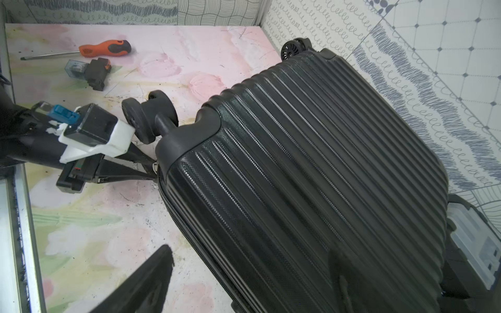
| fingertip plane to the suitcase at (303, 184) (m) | 0.091 |
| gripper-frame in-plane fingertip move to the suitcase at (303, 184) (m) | 0.058 to the right; 0.023 down |
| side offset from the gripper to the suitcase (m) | 0.058 to the right |
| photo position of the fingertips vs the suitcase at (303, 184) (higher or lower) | lower |
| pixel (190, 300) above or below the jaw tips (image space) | below |
